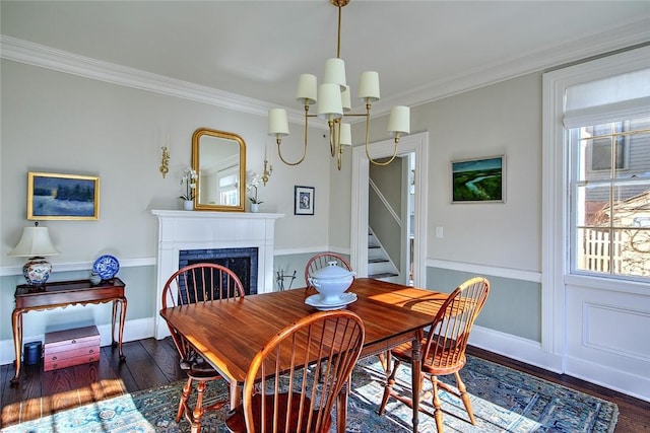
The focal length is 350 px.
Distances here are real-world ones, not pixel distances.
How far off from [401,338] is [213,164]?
9.75ft

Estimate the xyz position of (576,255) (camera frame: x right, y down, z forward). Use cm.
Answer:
(203, 31, 280)

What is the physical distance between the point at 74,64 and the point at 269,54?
1757 mm

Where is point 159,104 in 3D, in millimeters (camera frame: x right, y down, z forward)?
(-1704, -1153, 3570)

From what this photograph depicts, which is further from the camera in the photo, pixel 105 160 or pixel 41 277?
pixel 105 160

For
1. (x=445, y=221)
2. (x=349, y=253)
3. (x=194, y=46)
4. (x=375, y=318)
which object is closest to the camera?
(x=375, y=318)

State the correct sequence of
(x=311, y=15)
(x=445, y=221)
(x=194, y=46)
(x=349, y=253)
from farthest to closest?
1. (x=349, y=253)
2. (x=445, y=221)
3. (x=194, y=46)
4. (x=311, y=15)

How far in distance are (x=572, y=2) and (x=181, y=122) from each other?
348cm

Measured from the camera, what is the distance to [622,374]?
2.53 metres

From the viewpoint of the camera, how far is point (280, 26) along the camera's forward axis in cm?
257

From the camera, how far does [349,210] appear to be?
467 cm

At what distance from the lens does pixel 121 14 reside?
2.45 meters

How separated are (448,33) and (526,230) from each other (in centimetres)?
176

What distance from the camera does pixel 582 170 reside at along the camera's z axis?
2779mm

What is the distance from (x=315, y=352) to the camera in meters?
1.38

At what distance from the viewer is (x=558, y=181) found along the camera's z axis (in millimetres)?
2812

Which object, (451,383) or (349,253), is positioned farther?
(349,253)

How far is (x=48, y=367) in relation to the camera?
272 cm

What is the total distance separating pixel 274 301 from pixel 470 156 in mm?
2403

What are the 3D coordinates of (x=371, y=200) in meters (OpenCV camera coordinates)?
(0.80, -0.28, 5.98)

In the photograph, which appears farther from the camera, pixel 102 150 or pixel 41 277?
pixel 102 150

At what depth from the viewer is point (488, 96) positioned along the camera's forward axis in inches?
129

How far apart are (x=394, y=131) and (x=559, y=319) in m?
2.11
